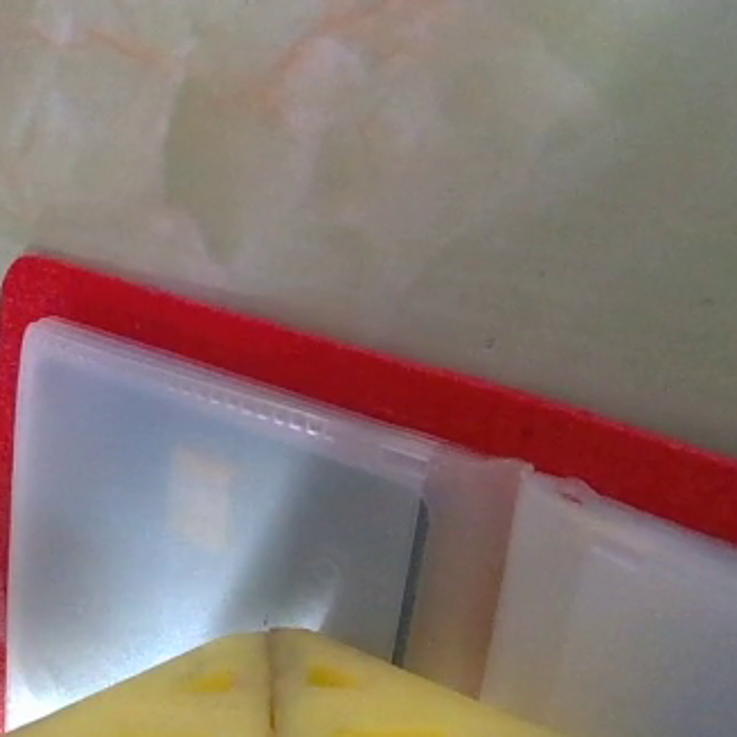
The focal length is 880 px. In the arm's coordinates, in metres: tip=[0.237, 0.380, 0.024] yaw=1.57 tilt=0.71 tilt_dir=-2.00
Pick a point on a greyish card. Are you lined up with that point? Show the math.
Greyish card: at (203, 524)
Where the gripper would land if lowered vertically: (326, 636)
Error right in the picture ≈ -0.011 m
Error up in the picture ≈ 0.014 m
Picture right, in the arm's axes = (cos(yaw), sin(yaw)) = (cos(1.57), sin(1.57)) = (0.001, 1.000)
Picture up, in the arm's axes = (-sin(yaw), cos(yaw)) = (-1.000, 0.001)
Move = error right × picture right + error up × picture up = -0.011 × (0.001, 1.000) + 0.014 × (-1.000, 0.001) = (-0.014, -0.011) m
Target = tip + move = (0.237, 0.380) + (-0.014, -0.011) = (0.223, 0.369) m
Distance to move = √((-0.014)² + (-0.011)²) = 0.018 m
Lined up (within 0.02 m)? 0.018 < 0.02, so yes
